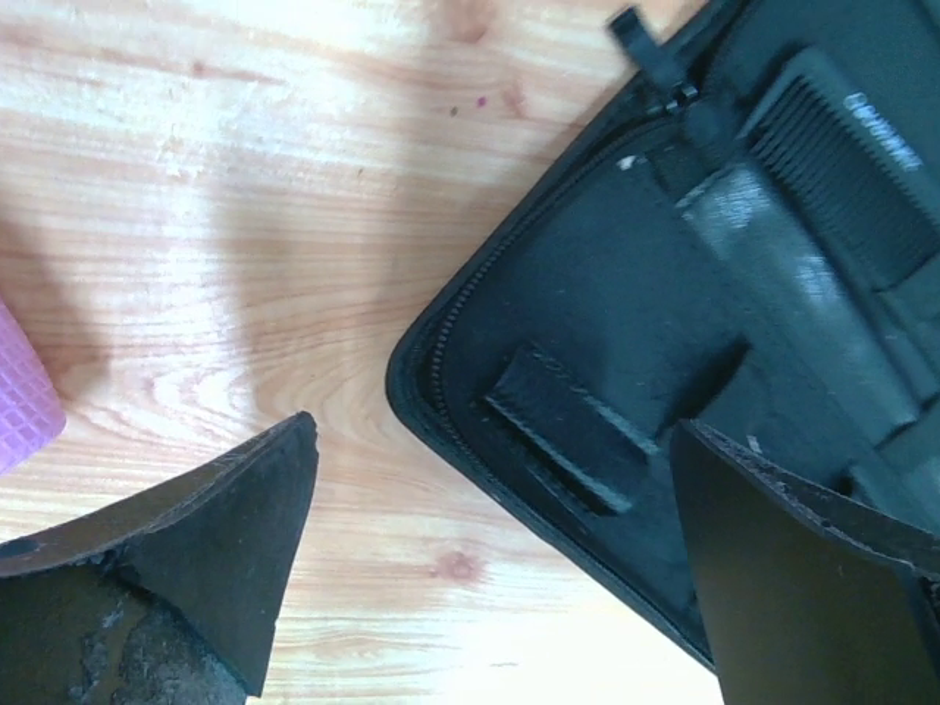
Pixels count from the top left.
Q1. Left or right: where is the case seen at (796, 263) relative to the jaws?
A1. Right

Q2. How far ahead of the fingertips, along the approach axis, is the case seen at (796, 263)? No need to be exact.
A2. Approximately 2 inches

